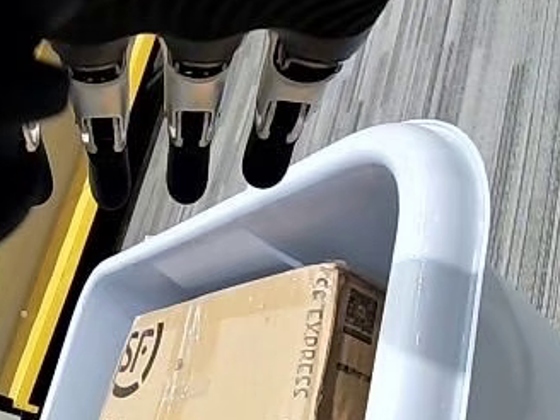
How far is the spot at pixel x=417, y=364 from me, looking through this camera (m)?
~0.167 meters.

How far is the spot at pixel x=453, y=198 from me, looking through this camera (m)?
~0.192 meters.

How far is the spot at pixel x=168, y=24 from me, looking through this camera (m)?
~0.087 meters.

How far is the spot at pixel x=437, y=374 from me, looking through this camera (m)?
~0.166 meters.

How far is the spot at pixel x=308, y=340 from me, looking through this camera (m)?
~0.280 meters.

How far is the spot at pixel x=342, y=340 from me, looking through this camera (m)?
~0.277 meters.

